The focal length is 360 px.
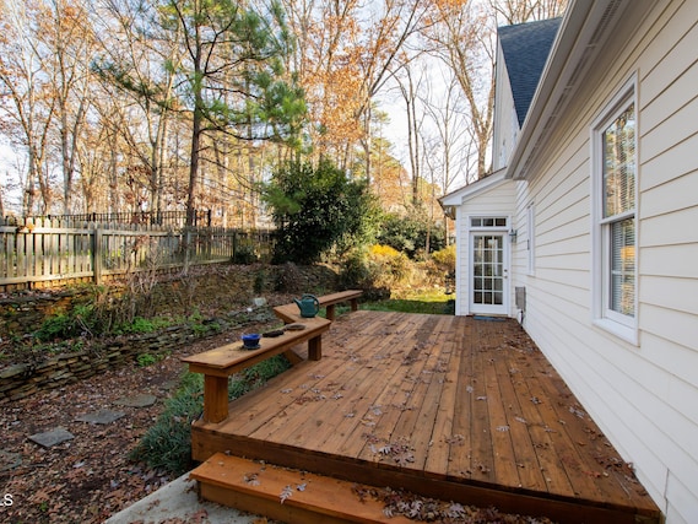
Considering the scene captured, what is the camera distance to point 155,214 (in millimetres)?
11165

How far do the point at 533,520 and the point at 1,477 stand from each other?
148 inches

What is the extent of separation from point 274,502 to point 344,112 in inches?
610

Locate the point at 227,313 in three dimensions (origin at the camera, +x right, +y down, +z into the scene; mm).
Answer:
(-2536, 1084, 7644)

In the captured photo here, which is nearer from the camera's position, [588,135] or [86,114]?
[588,135]

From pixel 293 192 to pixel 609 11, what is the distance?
8.62 m

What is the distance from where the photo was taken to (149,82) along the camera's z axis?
9254 mm

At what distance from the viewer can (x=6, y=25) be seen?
12465mm

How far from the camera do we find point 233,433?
2425mm

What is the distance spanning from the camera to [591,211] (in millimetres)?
2649

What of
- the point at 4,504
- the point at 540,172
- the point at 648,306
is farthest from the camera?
the point at 540,172

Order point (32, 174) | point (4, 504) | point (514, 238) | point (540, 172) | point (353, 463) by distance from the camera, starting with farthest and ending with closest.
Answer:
1. point (32, 174)
2. point (514, 238)
3. point (540, 172)
4. point (4, 504)
5. point (353, 463)

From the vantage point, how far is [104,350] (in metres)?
5.12

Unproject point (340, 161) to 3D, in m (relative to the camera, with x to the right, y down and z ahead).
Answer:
(-0.39, -5.06, 17.99)

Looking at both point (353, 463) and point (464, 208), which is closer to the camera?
point (353, 463)

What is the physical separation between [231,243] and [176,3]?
5600mm

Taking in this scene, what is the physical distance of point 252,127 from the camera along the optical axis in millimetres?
8645

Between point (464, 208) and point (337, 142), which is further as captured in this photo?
point (337, 142)

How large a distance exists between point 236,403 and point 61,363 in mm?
3086

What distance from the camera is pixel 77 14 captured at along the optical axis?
11.9m

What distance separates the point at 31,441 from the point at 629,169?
5282mm

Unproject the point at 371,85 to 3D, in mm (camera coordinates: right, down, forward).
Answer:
(1049, -8112, 16359)

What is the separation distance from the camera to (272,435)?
240cm
